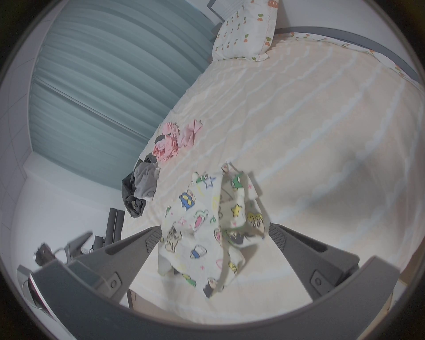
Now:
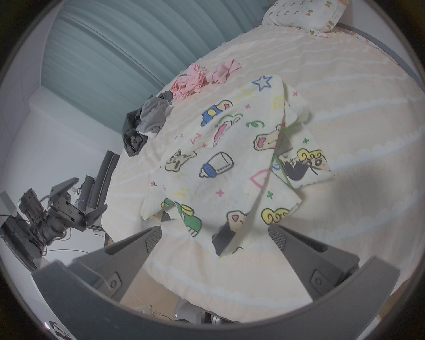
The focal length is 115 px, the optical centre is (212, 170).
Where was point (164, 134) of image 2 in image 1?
[158, 198]
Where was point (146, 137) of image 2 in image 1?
[144, 200]
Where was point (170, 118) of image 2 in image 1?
[160, 182]
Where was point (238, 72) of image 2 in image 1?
[201, 132]
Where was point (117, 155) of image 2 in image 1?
[121, 211]
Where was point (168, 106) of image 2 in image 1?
[156, 169]
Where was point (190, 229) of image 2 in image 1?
[191, 280]
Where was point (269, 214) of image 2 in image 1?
[232, 265]
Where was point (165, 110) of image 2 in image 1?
[153, 174]
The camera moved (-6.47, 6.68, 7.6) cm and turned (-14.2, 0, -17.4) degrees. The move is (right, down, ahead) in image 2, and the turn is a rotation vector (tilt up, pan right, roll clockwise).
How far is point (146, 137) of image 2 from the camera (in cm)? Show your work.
In image 1: (144, 200)
Lens distortion: too large to triangulate
Depth ≈ 50.7 cm
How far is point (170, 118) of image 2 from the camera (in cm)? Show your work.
In image 1: (160, 182)
Lens distortion: too large to triangulate
Depth ≈ 42.4 cm
